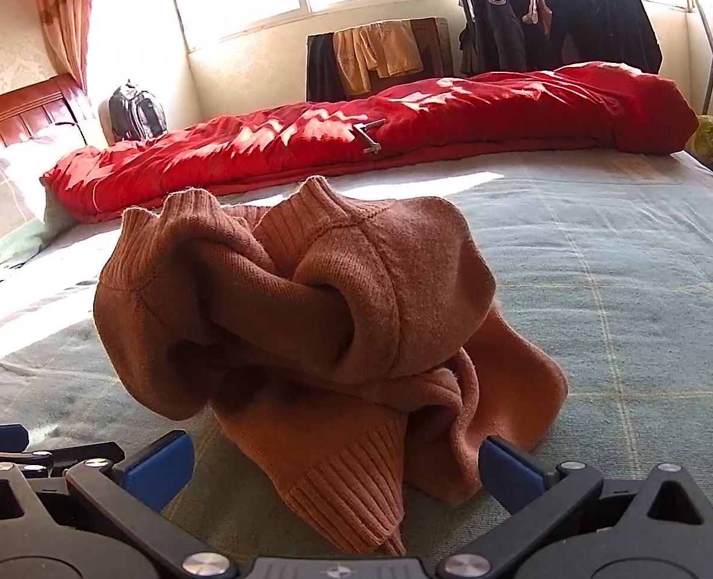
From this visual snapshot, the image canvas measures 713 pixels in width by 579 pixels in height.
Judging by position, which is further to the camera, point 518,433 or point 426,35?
point 426,35

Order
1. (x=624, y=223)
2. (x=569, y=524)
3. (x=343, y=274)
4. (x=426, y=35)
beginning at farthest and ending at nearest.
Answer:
(x=426, y=35), (x=624, y=223), (x=343, y=274), (x=569, y=524)

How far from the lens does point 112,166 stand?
1209 millimetres

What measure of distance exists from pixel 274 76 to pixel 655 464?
272.4cm

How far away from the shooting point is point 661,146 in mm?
766

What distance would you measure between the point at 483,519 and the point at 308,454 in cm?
11.3

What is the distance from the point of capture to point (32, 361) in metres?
0.49

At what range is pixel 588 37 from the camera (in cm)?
167.3

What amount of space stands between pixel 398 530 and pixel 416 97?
1.02 meters

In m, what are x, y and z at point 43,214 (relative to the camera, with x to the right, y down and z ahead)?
(-0.956, -0.259, 1.105)

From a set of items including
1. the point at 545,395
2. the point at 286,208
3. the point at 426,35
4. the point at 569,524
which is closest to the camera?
the point at 569,524

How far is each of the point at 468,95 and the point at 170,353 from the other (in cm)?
87.6

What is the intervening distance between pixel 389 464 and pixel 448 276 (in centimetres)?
10.8

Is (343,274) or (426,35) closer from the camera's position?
(343,274)

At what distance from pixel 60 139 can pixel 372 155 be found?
113.8cm

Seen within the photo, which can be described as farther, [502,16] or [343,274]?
[502,16]

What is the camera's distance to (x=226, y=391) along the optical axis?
277mm

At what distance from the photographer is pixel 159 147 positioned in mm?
1205

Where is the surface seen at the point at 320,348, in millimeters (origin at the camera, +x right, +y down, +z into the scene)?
(-18, 29, 221)

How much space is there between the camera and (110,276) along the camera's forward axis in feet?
0.68

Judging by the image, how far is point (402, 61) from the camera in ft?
5.75

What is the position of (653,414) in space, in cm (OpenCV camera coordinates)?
(22.0, 8.5, 26.3)

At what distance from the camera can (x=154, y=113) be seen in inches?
74.26
